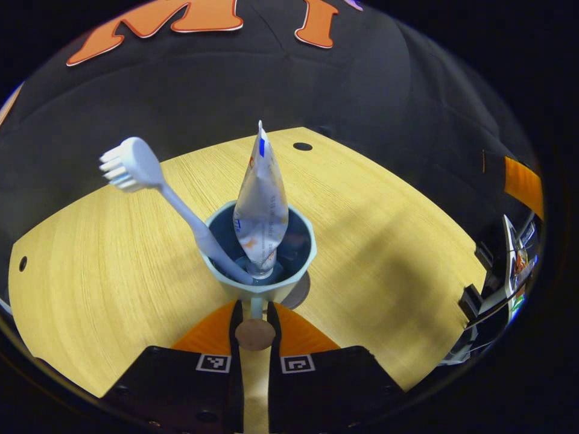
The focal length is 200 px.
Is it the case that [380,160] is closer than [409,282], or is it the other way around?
[409,282]

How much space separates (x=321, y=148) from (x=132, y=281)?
551mm

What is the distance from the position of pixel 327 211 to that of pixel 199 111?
0.38 m

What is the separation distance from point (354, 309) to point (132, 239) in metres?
0.37

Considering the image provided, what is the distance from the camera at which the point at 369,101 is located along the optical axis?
0.62m

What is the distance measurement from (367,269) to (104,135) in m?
0.57

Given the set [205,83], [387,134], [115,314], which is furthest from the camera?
[387,134]

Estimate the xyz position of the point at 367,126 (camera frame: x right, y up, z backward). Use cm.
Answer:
(36.8, 44.9, -71.3)

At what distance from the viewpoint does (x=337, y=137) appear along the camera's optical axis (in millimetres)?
769

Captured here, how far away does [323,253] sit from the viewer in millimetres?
270

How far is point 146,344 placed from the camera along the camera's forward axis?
0.442 ft

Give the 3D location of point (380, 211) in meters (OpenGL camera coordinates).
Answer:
(0.182, 0.012, -0.351)

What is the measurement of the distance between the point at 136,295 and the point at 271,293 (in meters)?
0.21

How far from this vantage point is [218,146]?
18.00 inches

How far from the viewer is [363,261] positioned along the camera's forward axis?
0.880ft

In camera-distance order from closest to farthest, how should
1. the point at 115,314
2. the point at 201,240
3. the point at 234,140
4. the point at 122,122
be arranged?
the point at 201,240 → the point at 115,314 → the point at 122,122 → the point at 234,140

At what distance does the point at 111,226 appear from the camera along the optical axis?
0.25m

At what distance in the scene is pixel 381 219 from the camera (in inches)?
13.25

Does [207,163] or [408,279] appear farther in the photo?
[207,163]

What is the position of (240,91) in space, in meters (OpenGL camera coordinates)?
(-0.105, 0.364, -0.374)

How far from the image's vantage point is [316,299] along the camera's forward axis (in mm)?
219

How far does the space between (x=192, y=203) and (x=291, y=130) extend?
0.44m
